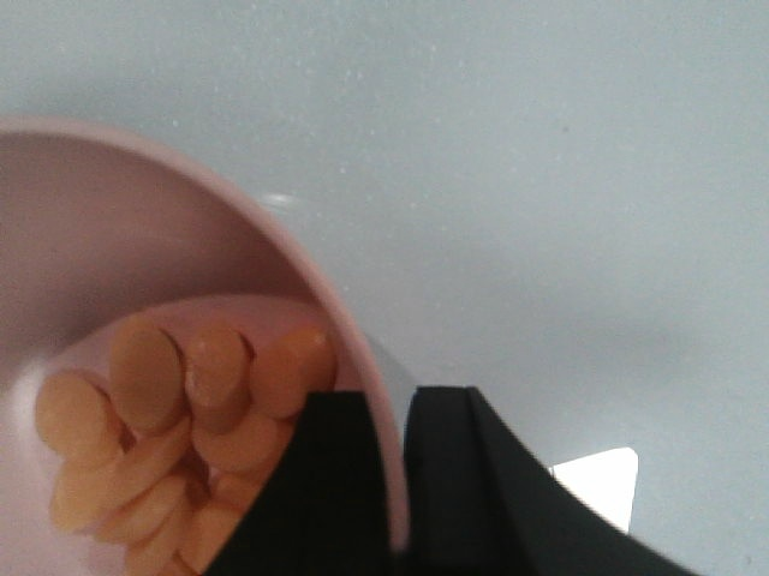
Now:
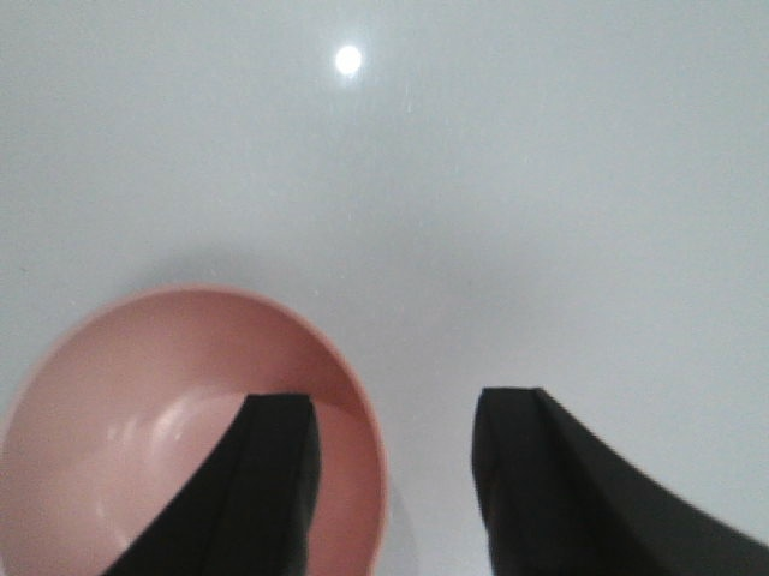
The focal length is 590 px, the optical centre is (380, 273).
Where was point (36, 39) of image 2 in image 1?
out of view
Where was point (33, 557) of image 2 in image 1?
out of view
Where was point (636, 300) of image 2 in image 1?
out of view
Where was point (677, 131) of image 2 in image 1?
out of view
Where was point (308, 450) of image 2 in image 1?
on the gripper
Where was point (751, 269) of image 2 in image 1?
out of view
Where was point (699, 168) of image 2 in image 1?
out of view
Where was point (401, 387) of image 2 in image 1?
[477, 325]
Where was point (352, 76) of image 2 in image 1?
out of view
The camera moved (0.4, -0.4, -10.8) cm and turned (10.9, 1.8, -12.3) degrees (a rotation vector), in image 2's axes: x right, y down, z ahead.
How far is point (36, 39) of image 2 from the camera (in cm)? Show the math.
Match in image 1: out of view, so can't triangulate
Depth ≈ 28.3 cm
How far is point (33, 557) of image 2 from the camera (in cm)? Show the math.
Match in image 1: out of view, so can't triangulate
Depth ≈ 20.3 cm
